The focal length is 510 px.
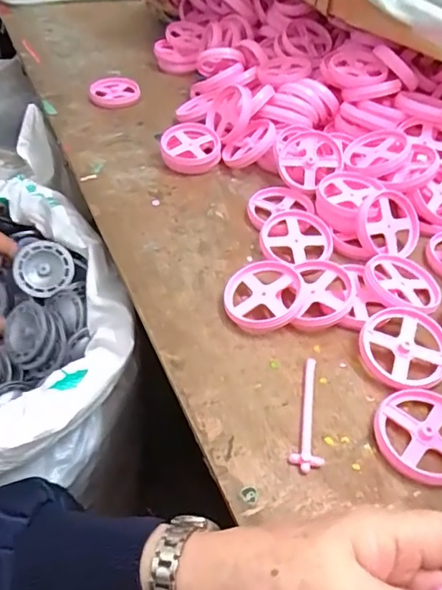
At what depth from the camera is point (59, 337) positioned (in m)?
0.472

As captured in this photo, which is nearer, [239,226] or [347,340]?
[347,340]

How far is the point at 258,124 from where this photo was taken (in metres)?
0.550

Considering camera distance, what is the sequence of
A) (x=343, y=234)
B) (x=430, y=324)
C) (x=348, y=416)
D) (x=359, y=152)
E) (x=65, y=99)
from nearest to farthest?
(x=348, y=416) → (x=430, y=324) → (x=343, y=234) → (x=359, y=152) → (x=65, y=99)

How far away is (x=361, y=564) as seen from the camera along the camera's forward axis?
222mm

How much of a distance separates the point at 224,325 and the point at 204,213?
13.9cm

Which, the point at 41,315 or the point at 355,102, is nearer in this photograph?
the point at 41,315

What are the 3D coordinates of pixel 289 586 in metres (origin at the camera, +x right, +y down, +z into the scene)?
(0.029, 0.123, 0.216)

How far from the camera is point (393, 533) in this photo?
9.05 inches

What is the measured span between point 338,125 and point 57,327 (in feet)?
1.231

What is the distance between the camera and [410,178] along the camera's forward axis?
1.614 feet

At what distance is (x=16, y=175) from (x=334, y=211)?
38.6cm

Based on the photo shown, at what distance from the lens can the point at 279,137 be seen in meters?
0.529

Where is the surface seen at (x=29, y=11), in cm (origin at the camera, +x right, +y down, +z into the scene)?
(-35.4, -52.6, 92.6)

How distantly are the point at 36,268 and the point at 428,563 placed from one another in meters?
0.420

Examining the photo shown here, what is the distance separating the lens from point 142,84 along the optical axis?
74.0 centimetres

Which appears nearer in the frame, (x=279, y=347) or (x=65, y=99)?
(x=279, y=347)

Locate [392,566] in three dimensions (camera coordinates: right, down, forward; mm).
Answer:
(76, 120, 228)

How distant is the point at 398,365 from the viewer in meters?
0.371

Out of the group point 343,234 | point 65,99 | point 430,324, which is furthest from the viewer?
point 65,99

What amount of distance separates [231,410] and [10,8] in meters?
0.918

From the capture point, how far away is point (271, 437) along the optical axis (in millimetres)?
339

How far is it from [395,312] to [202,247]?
17.4cm
